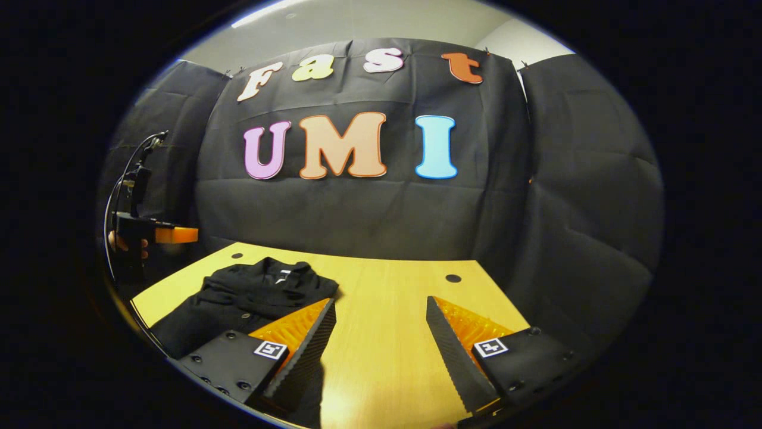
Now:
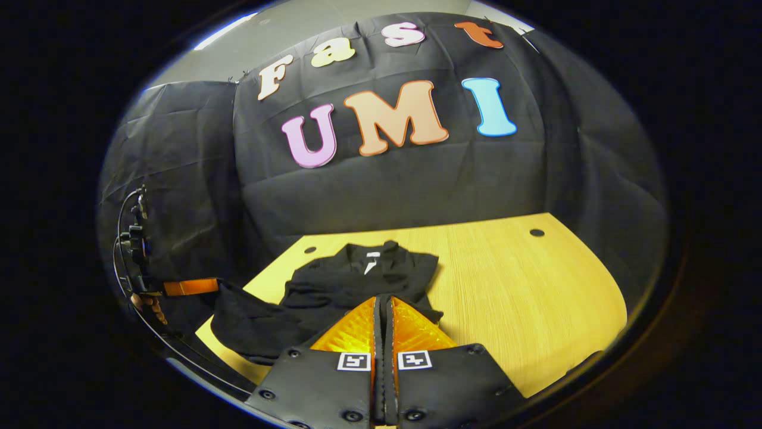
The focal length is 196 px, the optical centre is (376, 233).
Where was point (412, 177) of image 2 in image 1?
[341, 206]
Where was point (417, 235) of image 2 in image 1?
[334, 262]
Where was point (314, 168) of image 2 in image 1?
[259, 180]
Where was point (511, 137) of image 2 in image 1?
[448, 181]
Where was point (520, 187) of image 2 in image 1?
[447, 233]
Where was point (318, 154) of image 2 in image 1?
[266, 167]
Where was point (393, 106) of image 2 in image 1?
[341, 134]
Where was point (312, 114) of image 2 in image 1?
[271, 128]
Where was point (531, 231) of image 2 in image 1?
[447, 276]
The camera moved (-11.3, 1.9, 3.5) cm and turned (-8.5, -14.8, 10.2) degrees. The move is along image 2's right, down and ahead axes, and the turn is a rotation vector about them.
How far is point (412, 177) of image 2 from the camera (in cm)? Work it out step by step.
In image 1: (341, 206)
Lens distortion: too large to triangulate
Estimated depth ≈ 73.0 cm
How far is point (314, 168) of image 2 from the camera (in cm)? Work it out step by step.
In image 1: (259, 180)
Lens distortion: too large to triangulate
Estimated depth ≈ 83.4 cm
